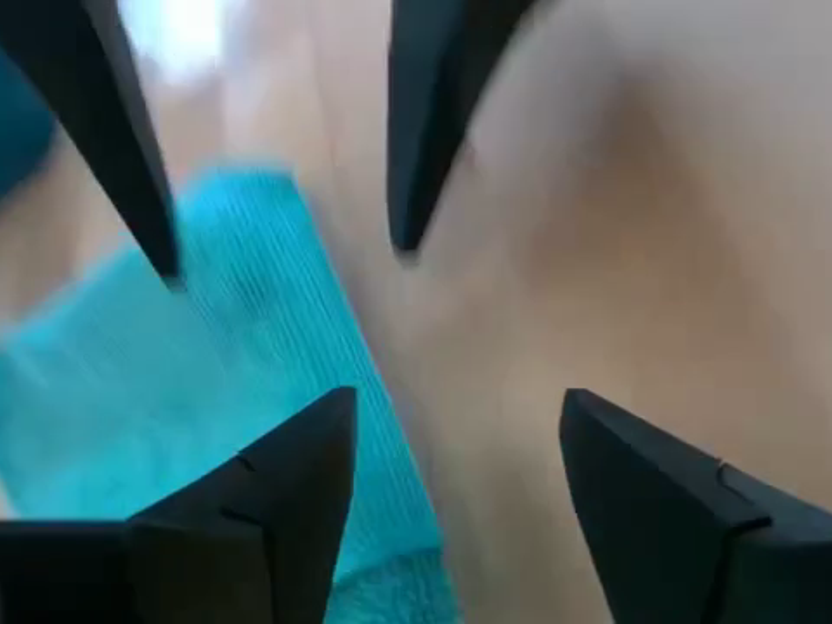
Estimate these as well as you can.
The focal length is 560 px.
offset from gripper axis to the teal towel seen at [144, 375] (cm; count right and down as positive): [-11, 3]
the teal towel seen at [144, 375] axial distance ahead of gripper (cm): 8
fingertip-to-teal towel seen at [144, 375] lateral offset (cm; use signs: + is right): -11
